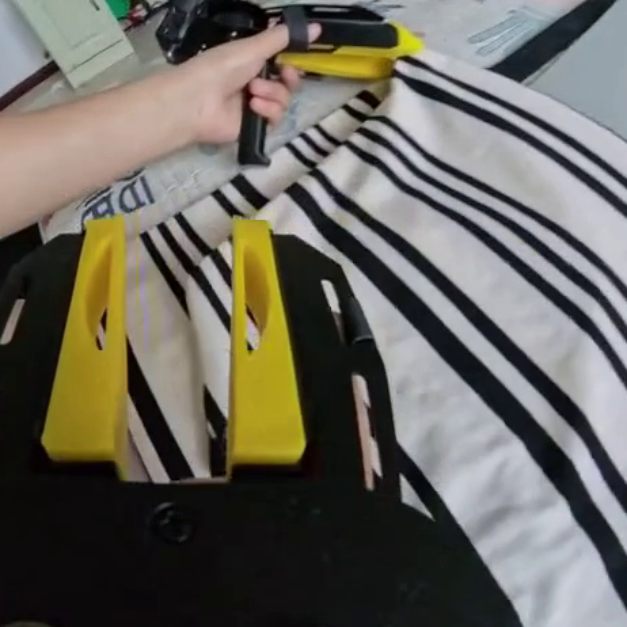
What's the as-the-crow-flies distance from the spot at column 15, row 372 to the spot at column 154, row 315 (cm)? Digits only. 19.3
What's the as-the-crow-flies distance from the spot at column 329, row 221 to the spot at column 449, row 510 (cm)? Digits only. 17.9
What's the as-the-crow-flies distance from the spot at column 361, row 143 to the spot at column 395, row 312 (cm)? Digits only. 13.9
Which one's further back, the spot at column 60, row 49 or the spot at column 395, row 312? spot at column 60, row 49
